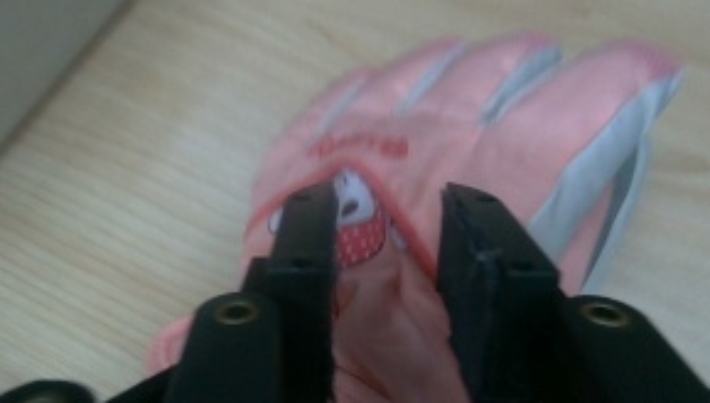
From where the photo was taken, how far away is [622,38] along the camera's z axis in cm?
25.5

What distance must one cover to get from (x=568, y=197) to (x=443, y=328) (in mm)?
36

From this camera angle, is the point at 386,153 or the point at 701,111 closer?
the point at 386,153

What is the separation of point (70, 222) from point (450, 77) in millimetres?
168

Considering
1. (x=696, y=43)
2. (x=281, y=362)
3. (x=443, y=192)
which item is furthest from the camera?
(x=696, y=43)

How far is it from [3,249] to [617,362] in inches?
9.07

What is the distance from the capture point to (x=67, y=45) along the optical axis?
23.9cm

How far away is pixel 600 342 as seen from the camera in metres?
0.07

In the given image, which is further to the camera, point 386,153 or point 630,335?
point 386,153

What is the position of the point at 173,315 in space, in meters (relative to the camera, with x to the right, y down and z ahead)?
(-0.069, 0.044, 0.201)

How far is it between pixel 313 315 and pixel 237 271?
13.8 cm

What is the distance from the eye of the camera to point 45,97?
0.805 ft

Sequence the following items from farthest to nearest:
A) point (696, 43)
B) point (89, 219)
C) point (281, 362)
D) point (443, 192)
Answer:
1. point (696, 43)
2. point (89, 219)
3. point (443, 192)
4. point (281, 362)

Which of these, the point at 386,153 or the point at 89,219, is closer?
the point at 386,153

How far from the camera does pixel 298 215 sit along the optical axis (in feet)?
0.30

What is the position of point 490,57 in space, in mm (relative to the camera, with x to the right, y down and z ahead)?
(36, -38, 145)

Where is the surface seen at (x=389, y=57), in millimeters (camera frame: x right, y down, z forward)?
(16, -68, 253)

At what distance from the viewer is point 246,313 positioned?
0.07 m

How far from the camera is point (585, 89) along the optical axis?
0.399ft

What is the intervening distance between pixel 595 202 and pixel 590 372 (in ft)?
0.22

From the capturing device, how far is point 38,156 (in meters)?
0.23

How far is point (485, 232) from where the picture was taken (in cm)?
8.4

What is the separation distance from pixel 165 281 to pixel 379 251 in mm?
129
